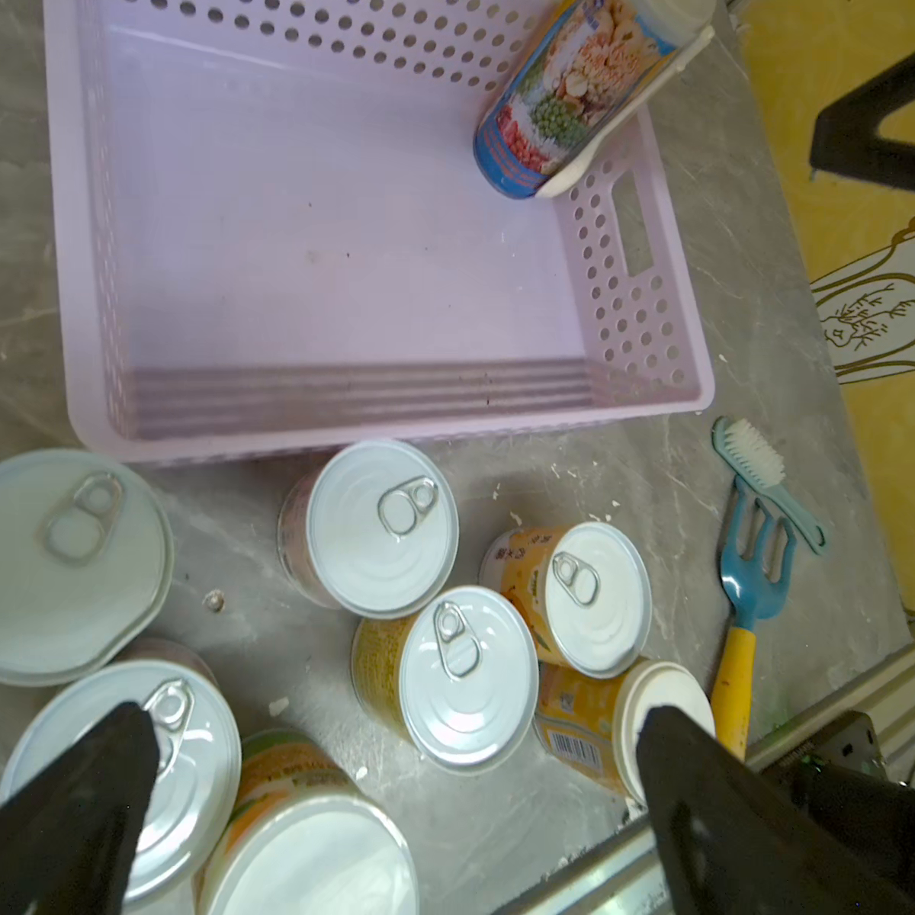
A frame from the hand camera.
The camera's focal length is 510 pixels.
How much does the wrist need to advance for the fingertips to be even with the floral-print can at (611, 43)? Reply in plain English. It's 0.282 m.
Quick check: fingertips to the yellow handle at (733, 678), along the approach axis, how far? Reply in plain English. Still 0.196 m.
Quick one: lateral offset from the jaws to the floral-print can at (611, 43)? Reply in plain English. Roughly 0.123 m to the right for the floral-print can at (611, 43).
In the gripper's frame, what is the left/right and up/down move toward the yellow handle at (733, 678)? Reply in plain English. In the end effector's frame, pointing the fingers straight at the yellow handle at (733, 678) calls for a shift of 0.250 m to the right and 0.221 m down.
